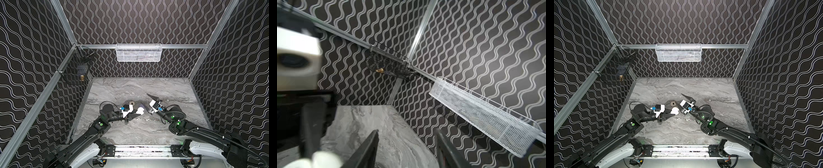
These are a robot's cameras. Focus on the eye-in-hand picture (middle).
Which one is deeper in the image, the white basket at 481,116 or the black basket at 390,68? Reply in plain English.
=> Between the black basket at 390,68 and the white basket at 481,116, the object deeper in the scene is the black basket.
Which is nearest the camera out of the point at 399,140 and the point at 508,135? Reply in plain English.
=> Between the point at 508,135 and the point at 399,140, the nearer to the camera turns out to be the point at 508,135.
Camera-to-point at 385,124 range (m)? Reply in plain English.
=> Seen from the camera, the point at 385,124 lies at a depth of 0.620 m.
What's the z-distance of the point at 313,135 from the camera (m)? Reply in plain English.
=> The estimated depth of the point at 313,135 from the camera is 0.095 m.
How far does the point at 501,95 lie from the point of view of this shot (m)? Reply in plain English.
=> The point at 501,95 appears at a camera distance of 0.456 m.
